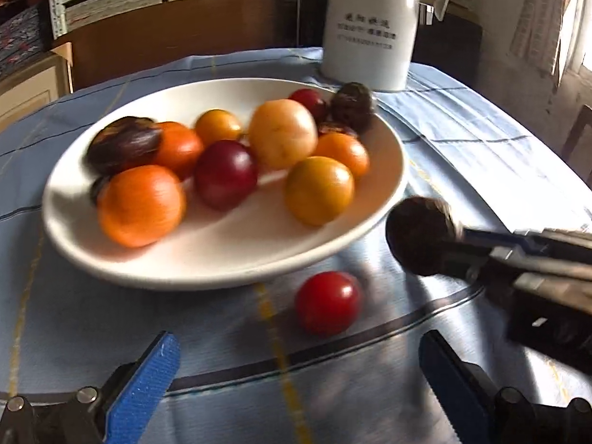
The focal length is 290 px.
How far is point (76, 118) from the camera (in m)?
0.298
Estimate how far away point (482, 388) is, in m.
0.066
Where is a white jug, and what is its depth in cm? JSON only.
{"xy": [370, 27], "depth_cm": 30.1}
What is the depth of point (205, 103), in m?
0.259
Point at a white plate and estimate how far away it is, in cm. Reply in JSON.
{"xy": [254, 242], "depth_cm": 15.6}
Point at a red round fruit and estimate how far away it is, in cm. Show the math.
Position in the image: (328, 303)
Opposite edges: (295, 303), (361, 303)
Span in the image = 361 - 295 = 66 px
True span: about 2.9 cm
Distance = focal length * true span / span in the image = 290 * 2.9 / 66 = 12.7 cm
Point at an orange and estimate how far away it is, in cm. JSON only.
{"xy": [142, 204], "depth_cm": 12.3}
